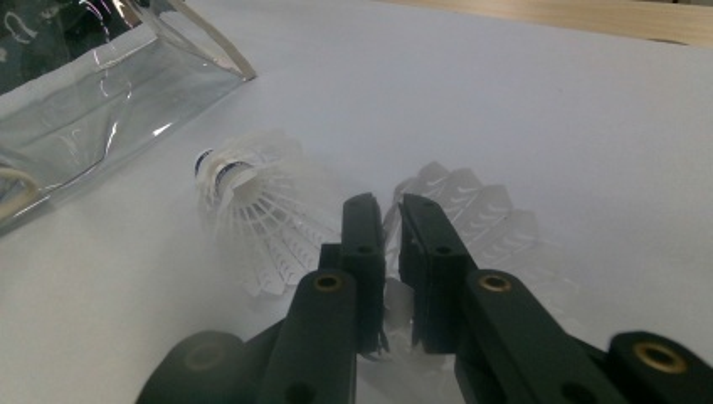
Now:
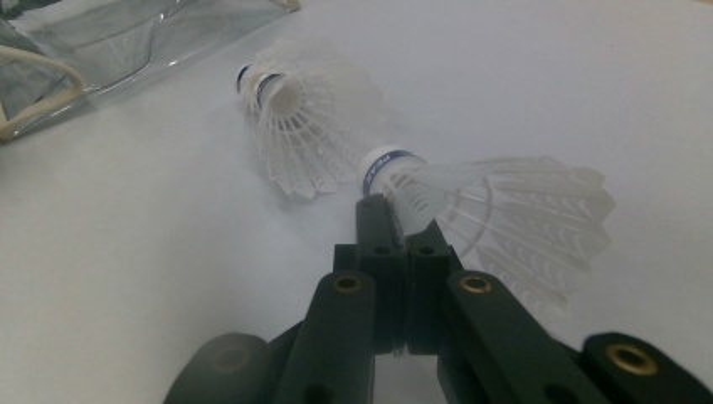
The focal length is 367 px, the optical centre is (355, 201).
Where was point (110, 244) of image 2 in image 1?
[72, 370]
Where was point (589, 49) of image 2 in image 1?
[539, 95]
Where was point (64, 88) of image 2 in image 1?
[20, 189]
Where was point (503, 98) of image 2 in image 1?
[463, 157]
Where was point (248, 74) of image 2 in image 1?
[204, 164]
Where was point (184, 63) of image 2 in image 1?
[143, 147]
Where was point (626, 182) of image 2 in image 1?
[593, 239]
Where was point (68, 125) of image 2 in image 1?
[25, 230]
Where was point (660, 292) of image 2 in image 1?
hidden
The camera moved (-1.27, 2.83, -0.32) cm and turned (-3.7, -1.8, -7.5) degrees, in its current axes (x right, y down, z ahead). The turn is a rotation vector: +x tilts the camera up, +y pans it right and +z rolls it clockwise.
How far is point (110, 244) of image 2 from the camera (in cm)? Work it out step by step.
Match in image 1: (72, 370)
Lens distortion: small
Without the rotation = (72, 370) rotated by (3.7, 1.8, 7.5) degrees = (79, 303)
Parallax in y = 303 - 244 = 59 px
Pixels from centre = 303 - 201 = 102 px
Depth = (focal length × move down - pixels from centre × move ahead) / parallax = (367 × 2.83 - 102 × (-0.32)) / 59 = (1038.61 - (-32.64)) / 59 = 1071.25 / 59 = 18.2 cm
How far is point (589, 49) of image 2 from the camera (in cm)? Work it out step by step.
Match in image 1: (539, 95)
Lens distortion: small
Without the rotation = (539, 95) rotated by (3.7, 1.8, 7.5) degrees = (572, 94)
Parallax in y = 94 - 49 = 45 px
Pixels from centre = 94 - 201 = -107 px
Depth = (focal length × move down - pixels from centre × move ahead) / parallax = (367 × 2.83 - (-107) × (-0.32)) / 45 = (1038.61 - 34.24) / 45 = 1004.37 / 45 = 22.3 cm
